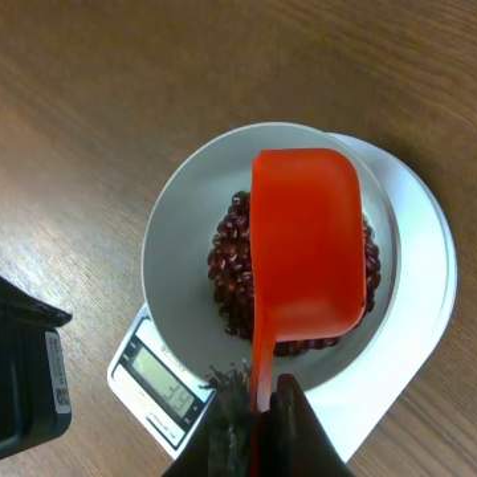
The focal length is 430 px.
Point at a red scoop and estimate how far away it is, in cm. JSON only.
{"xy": [304, 239], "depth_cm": 9.7}
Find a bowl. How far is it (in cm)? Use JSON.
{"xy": [179, 227], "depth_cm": 22.2}
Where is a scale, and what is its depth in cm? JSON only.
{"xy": [423, 265], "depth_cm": 20.4}
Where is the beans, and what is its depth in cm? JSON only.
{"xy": [229, 286], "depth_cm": 23.1}
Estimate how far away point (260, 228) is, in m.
0.10
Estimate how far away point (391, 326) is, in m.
0.21
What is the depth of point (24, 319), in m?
0.15
